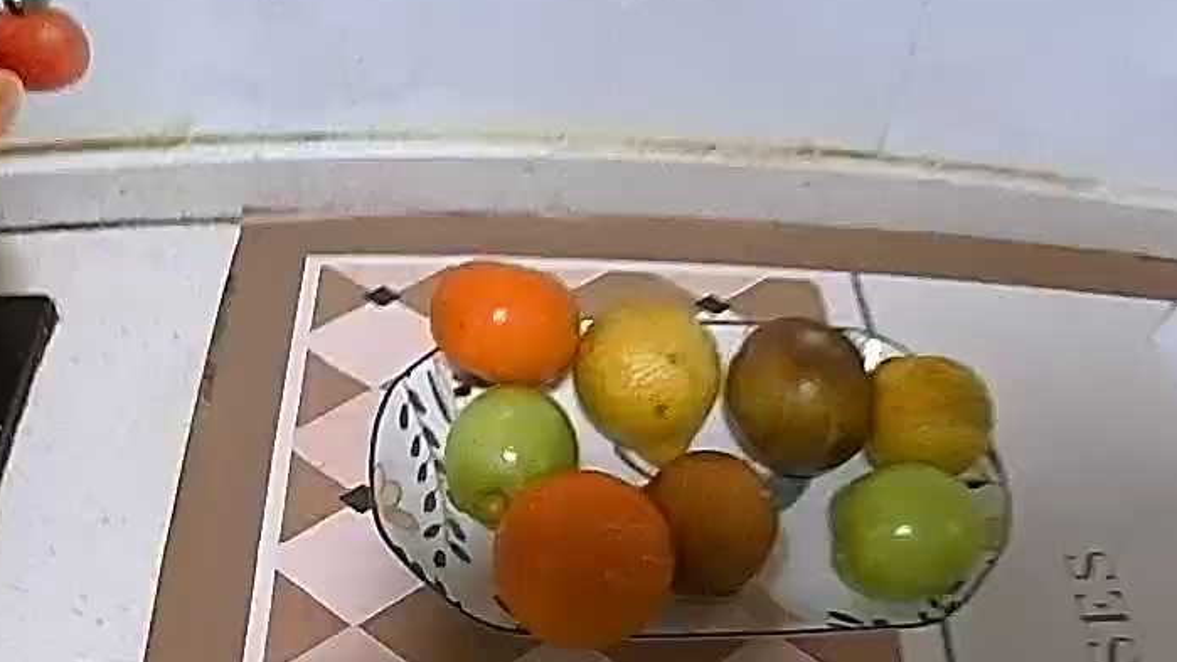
Question: Does the orange at pixel x=586, y=551 fit in 100 mm of space side to side?
Answer: Yes.

Question: At what distance from the camera does the orange at pixel x=586, y=551 appear? I need it in mm.
Answer: 340

